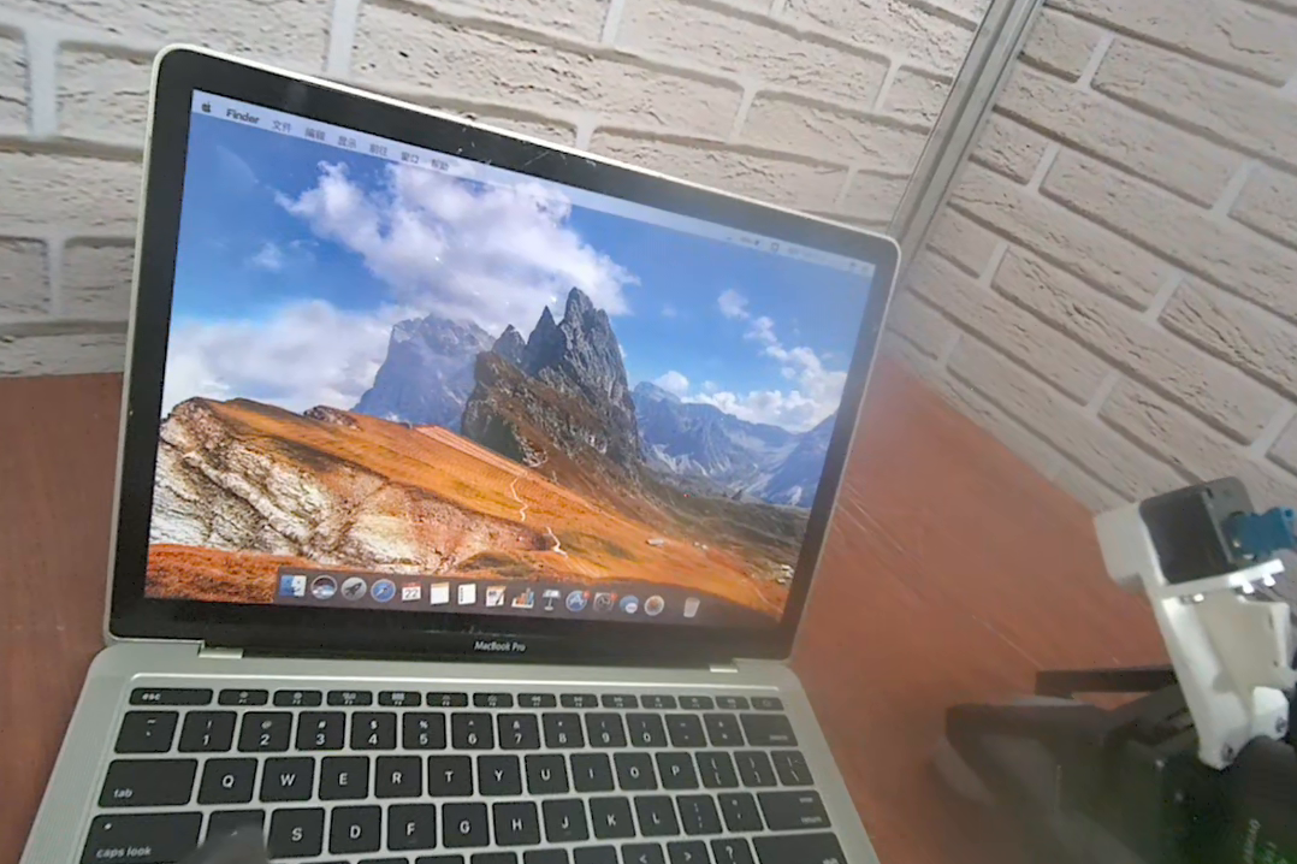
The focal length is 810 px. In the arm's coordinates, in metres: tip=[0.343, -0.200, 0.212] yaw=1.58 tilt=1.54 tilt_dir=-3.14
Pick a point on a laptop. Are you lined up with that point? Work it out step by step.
Laptop: at (493, 394)
Going straight down, the gripper lands: below the image
Gap right in the image ~ -0.045 m
Gap up in the image ~ 0.236 m
Image right, in the arm's axes = (cos(yaw), sin(yaw)) = (cos(1.58), sin(1.58)) = (-0.009, 1.000)
Image up, in the arm's axes = (-sin(yaw), cos(yaw)) = (-1.000, -0.009)
Move = gap right * image right + gap up * image up = -0.045 * (-0.009, 1.000) + 0.236 * (-1.000, -0.009) = (-0.236, -0.047) m
New position = tip + move = (0.343, -0.200) + (-0.236, -0.047) = (0.107, -0.247) m
Distance to move = sqrt((-0.236)**2 + (-0.047)**2) = 0.241 m
Lined up (within 0.02 m)? 0.241 >= 0.02, so no
